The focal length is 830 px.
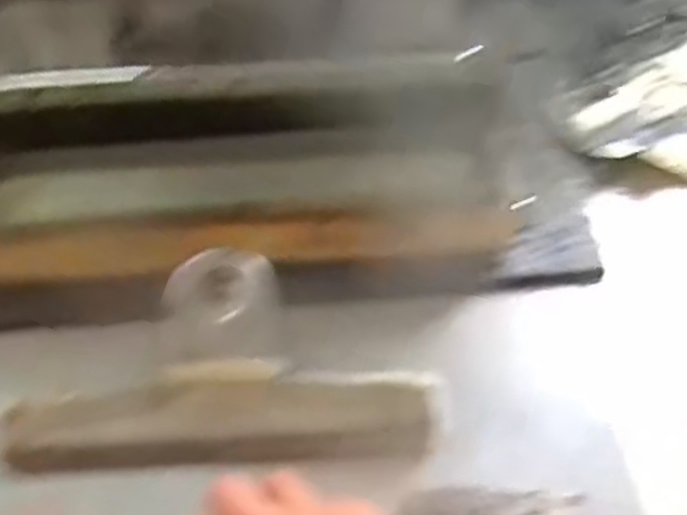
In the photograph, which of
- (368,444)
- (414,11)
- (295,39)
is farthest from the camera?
(295,39)

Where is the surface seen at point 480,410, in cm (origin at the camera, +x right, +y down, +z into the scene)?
(7.8, 8.7, 47.3)

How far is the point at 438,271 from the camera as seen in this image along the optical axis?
51.7cm

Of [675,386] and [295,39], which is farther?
[295,39]

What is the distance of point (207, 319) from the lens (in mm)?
440

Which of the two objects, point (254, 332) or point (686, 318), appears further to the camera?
point (686, 318)

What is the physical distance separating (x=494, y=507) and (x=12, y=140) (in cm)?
34.2

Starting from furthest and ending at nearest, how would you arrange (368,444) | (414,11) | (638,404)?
(414,11) > (638,404) > (368,444)

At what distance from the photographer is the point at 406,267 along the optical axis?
517 millimetres

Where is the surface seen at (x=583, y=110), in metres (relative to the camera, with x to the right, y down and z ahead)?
(0.169, -0.104, 0.593)

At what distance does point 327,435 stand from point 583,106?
0.31m

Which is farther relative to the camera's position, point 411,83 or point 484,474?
point 411,83

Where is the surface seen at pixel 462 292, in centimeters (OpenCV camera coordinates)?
(7.3, 2.2, 51.3)

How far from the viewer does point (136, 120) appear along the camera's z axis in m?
0.50

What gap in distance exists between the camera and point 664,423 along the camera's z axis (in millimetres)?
497

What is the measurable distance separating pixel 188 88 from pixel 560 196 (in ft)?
0.83

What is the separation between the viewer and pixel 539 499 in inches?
17.33

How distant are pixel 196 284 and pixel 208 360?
41 mm

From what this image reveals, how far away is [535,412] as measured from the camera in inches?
18.74

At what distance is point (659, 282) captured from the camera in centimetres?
55.3

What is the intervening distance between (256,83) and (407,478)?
9.58 inches

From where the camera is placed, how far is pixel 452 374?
489 millimetres

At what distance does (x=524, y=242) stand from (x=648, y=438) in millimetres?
137
